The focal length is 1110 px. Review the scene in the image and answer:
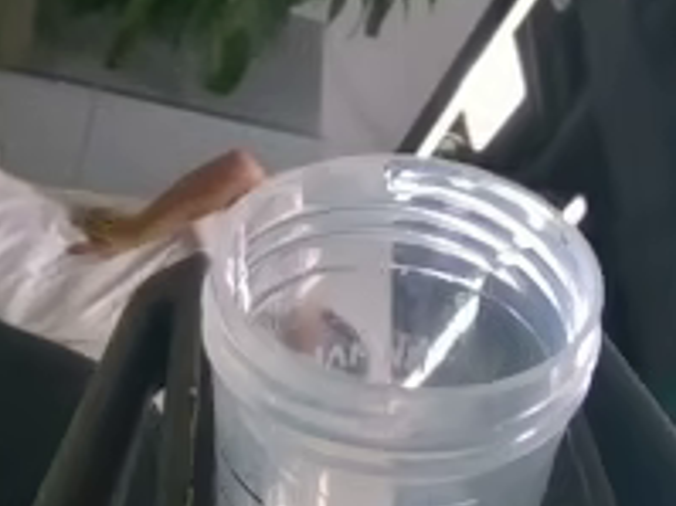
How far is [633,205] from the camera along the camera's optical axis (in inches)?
189.98

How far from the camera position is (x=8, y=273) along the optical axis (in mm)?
2125

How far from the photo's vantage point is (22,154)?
3.40 metres

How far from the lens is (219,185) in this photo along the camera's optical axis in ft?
6.64

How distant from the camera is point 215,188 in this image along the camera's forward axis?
2020 mm

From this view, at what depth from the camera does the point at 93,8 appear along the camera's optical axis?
10.039 feet

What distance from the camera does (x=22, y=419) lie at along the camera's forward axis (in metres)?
0.72

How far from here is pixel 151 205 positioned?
210.2 cm

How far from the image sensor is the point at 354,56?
4.03 m

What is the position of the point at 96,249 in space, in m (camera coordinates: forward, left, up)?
(2.152, 0.475, 0.005)

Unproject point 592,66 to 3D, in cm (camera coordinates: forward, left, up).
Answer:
(521.3, -115.2, 83.9)
